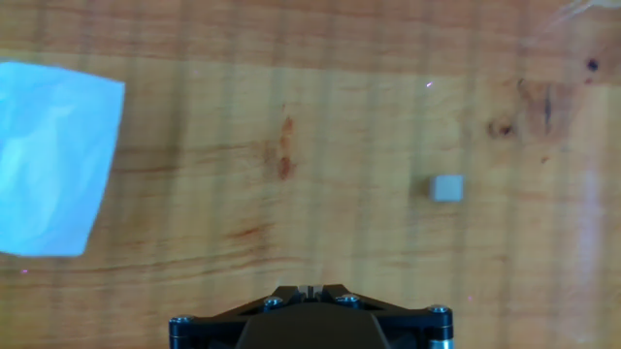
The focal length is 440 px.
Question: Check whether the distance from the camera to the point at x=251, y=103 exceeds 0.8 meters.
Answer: nope

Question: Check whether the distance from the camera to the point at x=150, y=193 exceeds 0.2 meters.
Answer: yep

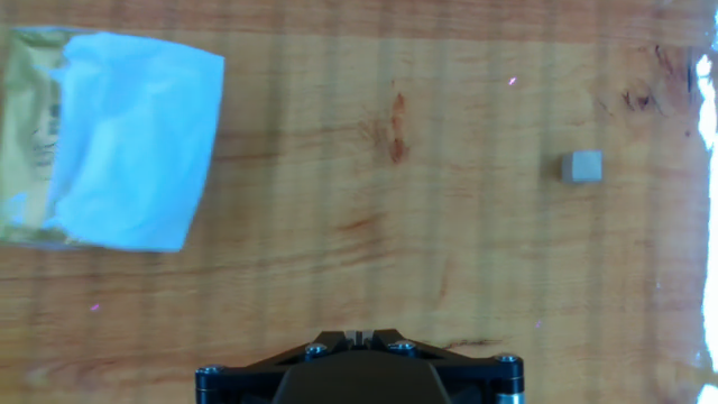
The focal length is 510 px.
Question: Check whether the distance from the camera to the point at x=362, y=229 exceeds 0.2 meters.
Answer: yep

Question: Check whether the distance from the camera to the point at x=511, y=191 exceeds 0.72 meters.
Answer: nope

